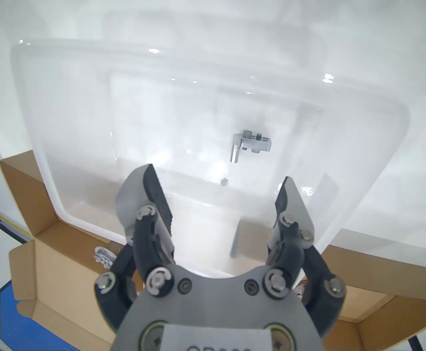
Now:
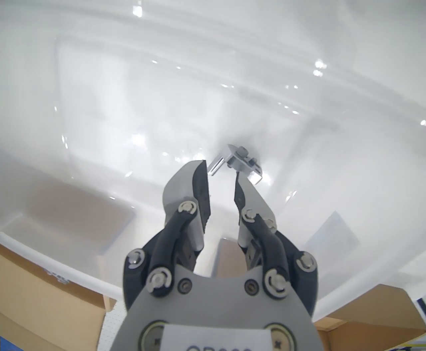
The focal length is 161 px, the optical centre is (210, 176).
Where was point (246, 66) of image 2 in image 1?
[245, 74]
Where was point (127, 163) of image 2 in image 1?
[160, 160]
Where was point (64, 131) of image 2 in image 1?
[113, 139]
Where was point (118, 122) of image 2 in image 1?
[154, 128]
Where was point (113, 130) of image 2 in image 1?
[150, 134]
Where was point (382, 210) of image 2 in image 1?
[384, 181]
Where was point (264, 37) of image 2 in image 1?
[256, 52]
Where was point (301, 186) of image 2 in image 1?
[304, 165]
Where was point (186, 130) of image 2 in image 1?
[205, 128]
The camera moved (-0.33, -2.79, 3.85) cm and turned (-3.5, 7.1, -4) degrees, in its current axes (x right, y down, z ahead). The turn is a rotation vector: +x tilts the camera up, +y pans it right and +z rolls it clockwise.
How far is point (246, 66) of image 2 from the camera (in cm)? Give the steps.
In image 1: (245, 74)
Lens distortion: small
Corrected for the turn = (245, 74) rotated by (3.5, -7.1, 4) degrees = (233, 64)
Parallax in x = 233 − 246 = -13 px
Pixels from centre = 233 − 210 = 23 px
Depth = (focal length × move right − pixels from centre × move ahead) ÷ parallax = (161 × (-0.33) − 23 × 3.85) ÷ (-13) = (-53.13 − 88.55) ÷ (-13) = -141.68 ÷ (-13) = 10.9 cm
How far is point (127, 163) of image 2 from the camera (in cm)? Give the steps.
In image 1: (160, 160)
Lens distortion: small
Corrected for the turn = (160, 160) rotated by (3.5, -7.1, 4) degrees = (138, 145)
Parallax in y = 145 − 163 = -18 px
Pixels from centre = 145 − 176 = -31 px
Depth = (focal length × move down − pixels from centre × move ahead) ÷ parallax = (161 × (-2.79) − (-31) × 3.85) ÷ (-18) = (-449.19 − (-119.35)) ÷ (-18) = -329.84 ÷ (-18) = 18.3 cm
